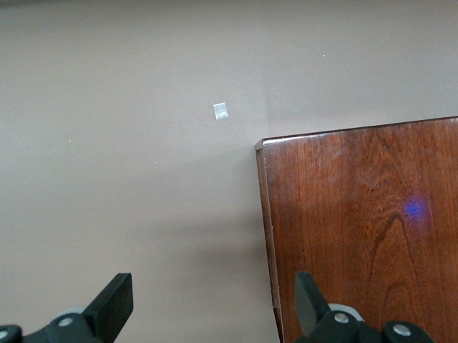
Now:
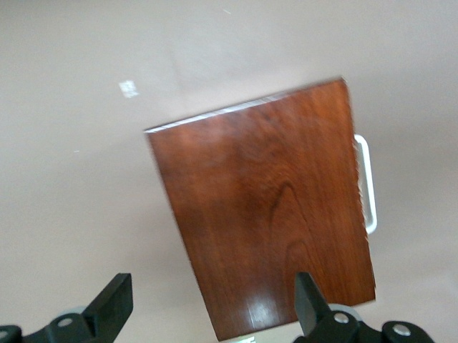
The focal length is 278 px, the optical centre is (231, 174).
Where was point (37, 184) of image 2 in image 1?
[110, 188]
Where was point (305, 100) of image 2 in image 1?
[425, 131]
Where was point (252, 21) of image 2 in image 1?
[345, 66]
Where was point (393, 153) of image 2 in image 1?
out of view
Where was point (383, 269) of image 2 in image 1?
out of view
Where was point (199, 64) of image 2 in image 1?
[290, 98]
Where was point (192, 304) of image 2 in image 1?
out of view
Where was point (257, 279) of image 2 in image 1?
hidden
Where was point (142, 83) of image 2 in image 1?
[232, 107]
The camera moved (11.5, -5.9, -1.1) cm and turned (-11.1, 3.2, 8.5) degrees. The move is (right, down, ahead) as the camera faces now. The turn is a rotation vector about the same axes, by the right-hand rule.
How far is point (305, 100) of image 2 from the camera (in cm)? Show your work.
Same point in image 1: (425, 131)
Lens distortion: small
Corrected for the turn = (425, 131) rotated by (11.1, -3.2, -8.5) degrees = (401, 48)
Shift in x = 401 - 305 = 96 px
Pixels from centre = 401 - 231 = 170 px
Depth = (focal length * move right - pixels from centre * move ahead) / shift = (278 * 11.5 - 170 * (-1.1)) / 96 = (3197 - (-187)) / 96 = 3384 / 96 = 35.2 cm
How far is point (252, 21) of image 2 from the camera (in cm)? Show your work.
Same point in image 1: (345, 66)
Lens distortion: small
Corrected for the turn = (345, 66) rotated by (11.1, -3.2, -8.5) degrees = (316, -15)
Shift in x = 316 - 252 = 64 px
Pixels from centre = 316 - 231 = 85 px
Depth = (focal length * move right - pixels from centre * move ahead) / shift = (278 * 11.5 - 85 * (-1.1)) / 64 = (3197 - (-93.5)) / 64 = 3290.5 / 64 = 51.4 cm
